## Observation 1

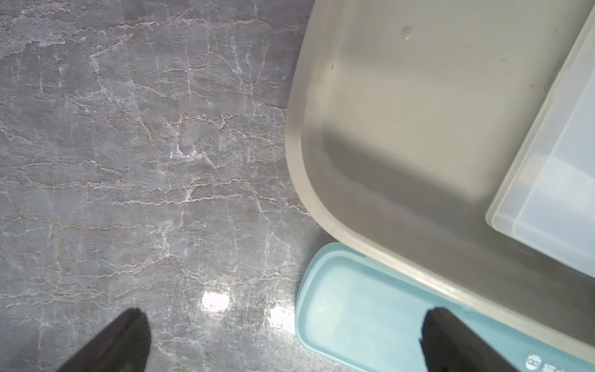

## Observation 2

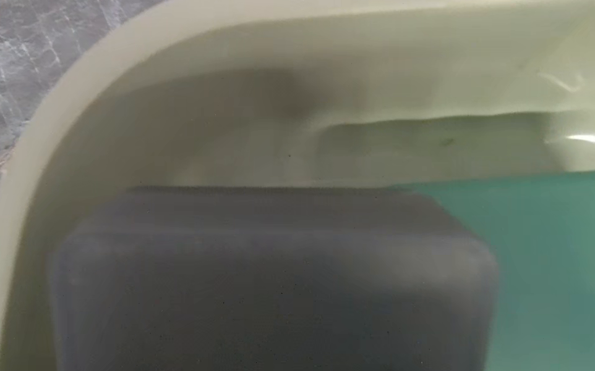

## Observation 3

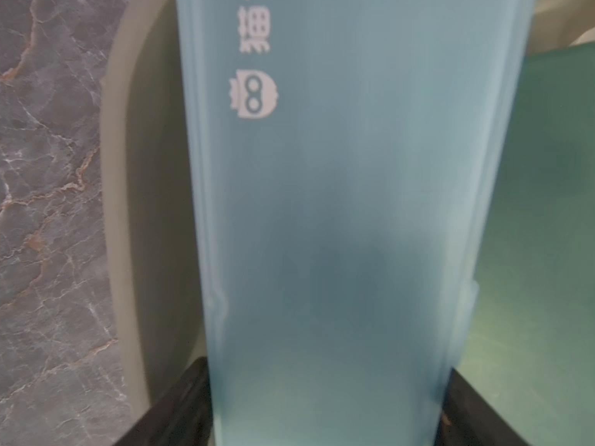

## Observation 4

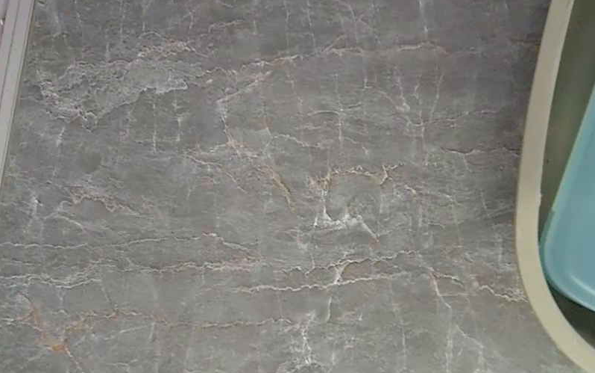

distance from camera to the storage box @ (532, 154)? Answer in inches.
7.8 inches

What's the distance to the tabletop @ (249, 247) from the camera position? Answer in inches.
11.5 inches

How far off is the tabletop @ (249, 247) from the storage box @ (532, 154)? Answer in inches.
6.4 inches

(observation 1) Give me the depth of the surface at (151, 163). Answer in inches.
8.6 inches

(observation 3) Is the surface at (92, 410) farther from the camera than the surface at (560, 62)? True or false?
true

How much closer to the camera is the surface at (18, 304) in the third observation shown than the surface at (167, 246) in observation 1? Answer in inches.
2.2 inches

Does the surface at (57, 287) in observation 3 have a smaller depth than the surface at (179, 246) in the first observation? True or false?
true

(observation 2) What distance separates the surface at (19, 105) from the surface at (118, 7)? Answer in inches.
2.0 inches

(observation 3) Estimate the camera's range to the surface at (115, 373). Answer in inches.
6.7 inches

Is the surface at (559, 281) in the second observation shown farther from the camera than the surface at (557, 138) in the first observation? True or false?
false

